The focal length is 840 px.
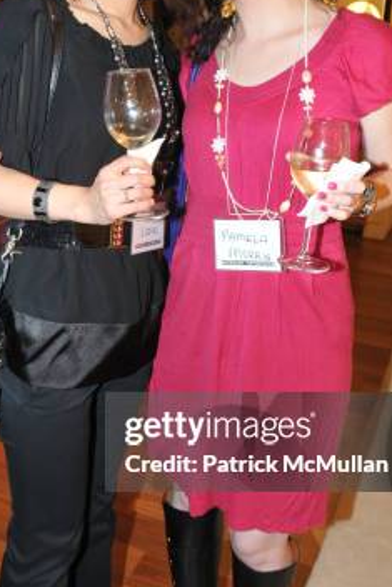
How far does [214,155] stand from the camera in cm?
157

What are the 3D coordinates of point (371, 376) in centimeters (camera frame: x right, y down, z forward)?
(71, 33, 343)

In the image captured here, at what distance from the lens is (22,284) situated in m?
1.43

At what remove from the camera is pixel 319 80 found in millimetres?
1532

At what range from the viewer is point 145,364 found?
1659 mm

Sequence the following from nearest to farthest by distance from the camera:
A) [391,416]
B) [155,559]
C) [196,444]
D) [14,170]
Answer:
[14,170], [196,444], [155,559], [391,416]

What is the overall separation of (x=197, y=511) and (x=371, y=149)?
0.80 m

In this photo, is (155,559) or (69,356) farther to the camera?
(155,559)

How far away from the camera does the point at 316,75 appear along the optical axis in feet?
5.03

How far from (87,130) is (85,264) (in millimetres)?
225

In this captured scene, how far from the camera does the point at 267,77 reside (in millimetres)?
1569

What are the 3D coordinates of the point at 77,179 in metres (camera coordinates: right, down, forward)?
(-0.20, -0.19, 1.41)

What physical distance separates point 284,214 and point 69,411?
0.53 metres

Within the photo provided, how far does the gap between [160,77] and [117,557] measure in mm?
1412

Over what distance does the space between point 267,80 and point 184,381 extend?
60 cm

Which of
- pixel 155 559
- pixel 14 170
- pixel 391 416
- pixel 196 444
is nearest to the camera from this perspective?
pixel 14 170

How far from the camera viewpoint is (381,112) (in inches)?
61.4

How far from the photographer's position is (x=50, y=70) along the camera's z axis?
53.3 inches

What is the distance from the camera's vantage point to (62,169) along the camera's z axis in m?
1.40

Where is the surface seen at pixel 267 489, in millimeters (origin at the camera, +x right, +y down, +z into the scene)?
(139, 381, 1651)

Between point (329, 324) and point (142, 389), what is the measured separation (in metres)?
0.39

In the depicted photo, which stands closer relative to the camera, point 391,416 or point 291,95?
point 291,95

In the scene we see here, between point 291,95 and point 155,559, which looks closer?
point 291,95
